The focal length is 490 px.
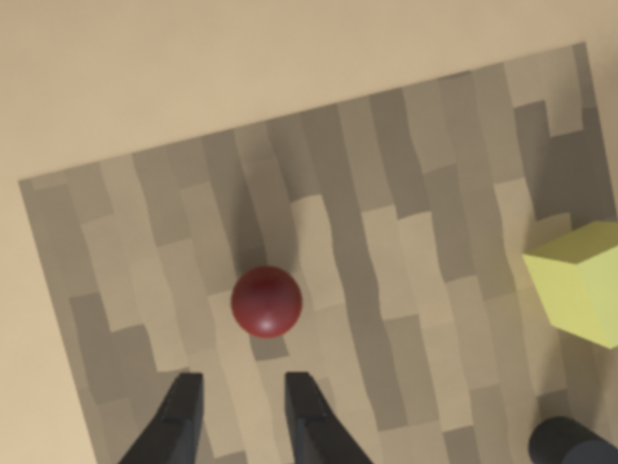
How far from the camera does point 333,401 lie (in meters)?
0.298

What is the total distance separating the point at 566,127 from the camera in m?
0.307

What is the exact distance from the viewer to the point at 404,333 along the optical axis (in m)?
0.302

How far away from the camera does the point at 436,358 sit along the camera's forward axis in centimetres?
30.6

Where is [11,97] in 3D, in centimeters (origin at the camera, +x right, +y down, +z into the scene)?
(-16.9, -7.6, 26.0)

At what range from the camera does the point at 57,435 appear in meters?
0.276

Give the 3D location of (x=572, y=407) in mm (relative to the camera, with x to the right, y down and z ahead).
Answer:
(158, 107, 320)

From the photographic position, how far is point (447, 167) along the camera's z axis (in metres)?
0.299

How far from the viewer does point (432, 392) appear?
1.007 feet

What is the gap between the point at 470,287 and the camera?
0.306 m

